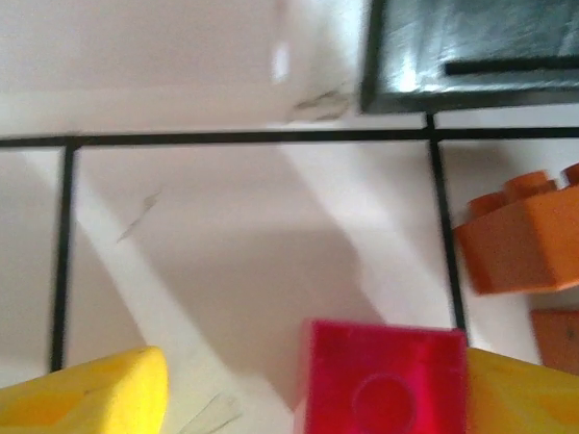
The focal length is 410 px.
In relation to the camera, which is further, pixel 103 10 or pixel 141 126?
pixel 141 126

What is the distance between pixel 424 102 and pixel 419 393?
0.06 m

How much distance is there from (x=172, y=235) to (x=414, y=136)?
72 mm

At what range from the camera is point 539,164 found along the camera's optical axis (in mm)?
119

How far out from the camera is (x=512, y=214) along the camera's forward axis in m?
0.09

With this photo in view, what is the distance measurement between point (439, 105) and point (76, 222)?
91 millimetres

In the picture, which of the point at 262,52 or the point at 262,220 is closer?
the point at 262,52

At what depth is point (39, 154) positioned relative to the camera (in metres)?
0.11

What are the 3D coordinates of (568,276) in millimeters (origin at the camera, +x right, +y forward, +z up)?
(55, 79, -12)

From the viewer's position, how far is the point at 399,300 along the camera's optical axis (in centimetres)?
10.6

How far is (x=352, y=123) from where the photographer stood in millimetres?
117

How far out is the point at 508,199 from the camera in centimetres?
9.3

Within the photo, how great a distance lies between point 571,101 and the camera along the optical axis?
0.313 feet

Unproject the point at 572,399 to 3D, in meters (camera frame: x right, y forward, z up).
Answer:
(0.049, 0.069, -0.031)

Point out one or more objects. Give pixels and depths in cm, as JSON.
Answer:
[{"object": "hot pink brick", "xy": [383, 398], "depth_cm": 8.1}, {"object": "counter", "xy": [237, 236], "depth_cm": 10.6}, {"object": "black tray", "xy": [487, 29], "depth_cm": 8.1}]

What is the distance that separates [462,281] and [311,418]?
55 millimetres

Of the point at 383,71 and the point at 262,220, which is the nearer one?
the point at 383,71

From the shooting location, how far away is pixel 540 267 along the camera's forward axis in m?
0.08
